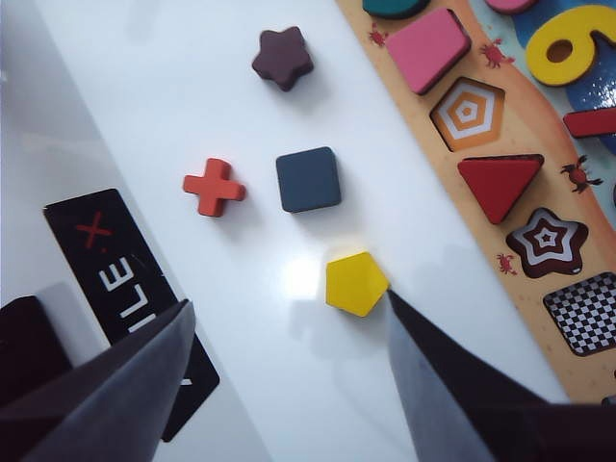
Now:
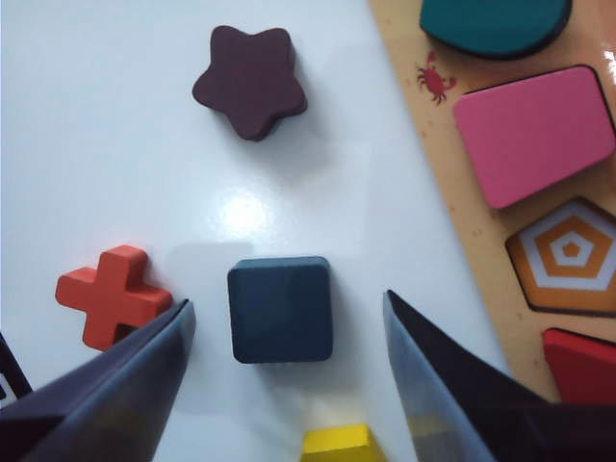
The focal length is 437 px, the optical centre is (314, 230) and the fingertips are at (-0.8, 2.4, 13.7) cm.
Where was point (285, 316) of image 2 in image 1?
[310, 179]
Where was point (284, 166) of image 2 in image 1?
[304, 103]
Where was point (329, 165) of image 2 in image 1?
[329, 98]
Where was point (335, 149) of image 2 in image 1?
[331, 89]
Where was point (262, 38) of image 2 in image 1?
[286, 33]
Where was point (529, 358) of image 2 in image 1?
[457, 183]
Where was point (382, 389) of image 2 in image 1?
[374, 227]
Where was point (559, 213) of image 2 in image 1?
[455, 91]
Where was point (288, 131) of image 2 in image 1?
[305, 84]
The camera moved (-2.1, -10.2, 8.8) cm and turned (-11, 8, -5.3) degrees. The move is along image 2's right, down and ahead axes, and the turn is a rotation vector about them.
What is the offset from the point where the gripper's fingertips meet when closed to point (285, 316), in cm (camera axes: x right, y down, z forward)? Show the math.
Match in image 1: (310, 179)
Lens distortion: small
Without the rotation = (310, 179) rotated by (11, -8, 5.3) degrees = (256, 87)
Disparity in y = 87 - 316 = -229 px
Pixels from centre = 87 - 230 = -143 px
Depth = (focal length * move down - pixels from centre * move ahead) / disparity = (437 * (-10.2) - (-143) * 8.8) / (-229) = (-4457.4 - (-1258.4)) / (-229) = -3199 / (-229) = 14.0 cm
Right of the camera = (x - centre x) * depth / focal length = (285 - 314) * 14.0 / 437 = -0.9 cm
Down from the camera = (y - centre y) * depth / focal length = (316 - 230) * 14.0 / 437 = 2.8 cm
From the fingertips = (right, down, depth) - fingertips = (-0.9, 2.8, 14.0) - (-0.8, 2.4, 13.7) = (-0.1, 0.4, 0.3) cm
Between the fingers? yes
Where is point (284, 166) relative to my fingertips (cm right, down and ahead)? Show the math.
Match in image 1: (304, 103)
Lens distortion: small
Without the rotation = (304, 103) rotated by (11, -8, 5.3) degrees = (256, 0)
Disparity in y = 0 - 166 = -166 px
Pixels from centre = 0 - 230 = -230 px
Depth = (focal length * move down - pixels from centre * move ahead) / disparity = (437 * (-10.2) - (-230) * 8.8) / (-166) = (-4457.4 - (-2024)) / (-166) = -2433.4 / (-166) = 14.7 cm
Right of the camera = (x - centre x) * depth / focal length = (284 - 314) * 14.7 / 437 = -1.0 cm
Down from the camera = (y - centre y) * depth / focal length = (166 - 230) * 14.7 / 437 = -2.2 cm
From the fingertips = (right, down, depth) - fingertips = (-1.0, -2.2, 14.7) - (-0.8, 2.4, 13.7) = (-0.2, -4.6, 1.0) cm
Between the fingers? no
